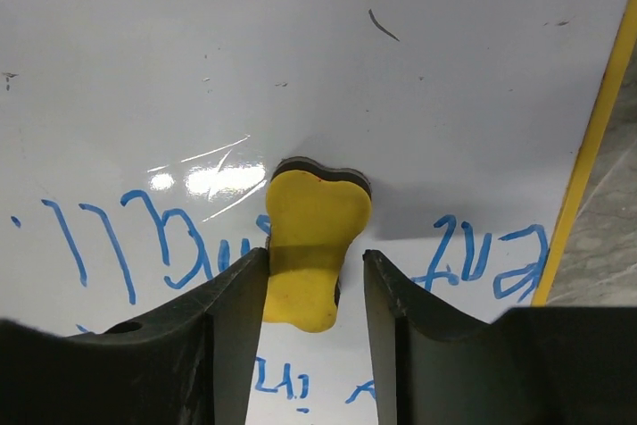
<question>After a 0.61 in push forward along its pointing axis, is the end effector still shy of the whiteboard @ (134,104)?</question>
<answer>Yes</answer>
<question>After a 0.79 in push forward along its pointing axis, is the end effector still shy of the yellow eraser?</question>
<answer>No</answer>
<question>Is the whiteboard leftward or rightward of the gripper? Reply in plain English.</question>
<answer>Left.</answer>
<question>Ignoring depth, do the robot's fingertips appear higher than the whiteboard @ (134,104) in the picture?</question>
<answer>No.</answer>
